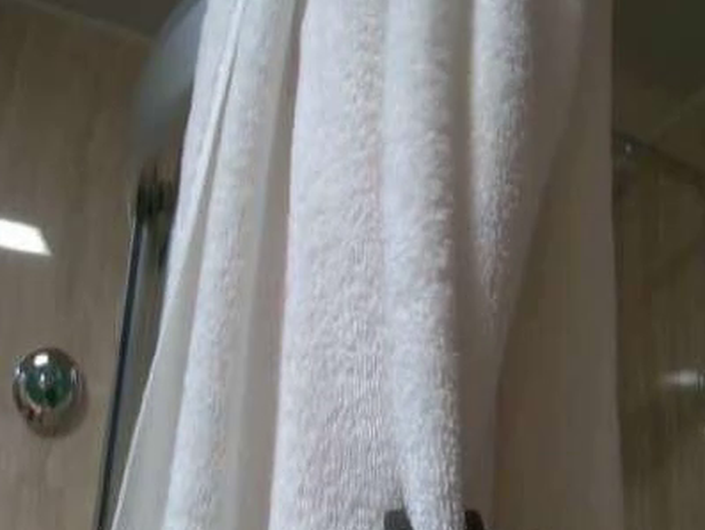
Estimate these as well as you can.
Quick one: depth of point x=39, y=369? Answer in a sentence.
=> Its depth is about 90.5 cm.
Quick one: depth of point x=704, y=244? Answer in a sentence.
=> Its depth is about 81.5 cm.
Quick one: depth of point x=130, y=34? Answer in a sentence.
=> Its depth is about 105.3 cm.
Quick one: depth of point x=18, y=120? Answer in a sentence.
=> Its depth is about 99.6 cm.
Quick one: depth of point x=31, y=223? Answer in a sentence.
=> Its depth is about 96.1 cm.
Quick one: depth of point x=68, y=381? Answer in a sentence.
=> Its depth is about 90.9 cm.
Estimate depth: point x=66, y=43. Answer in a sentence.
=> It's roughly 104.4 cm from the lens.
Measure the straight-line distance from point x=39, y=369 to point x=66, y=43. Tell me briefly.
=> Roughly 41.6 cm in a straight line.
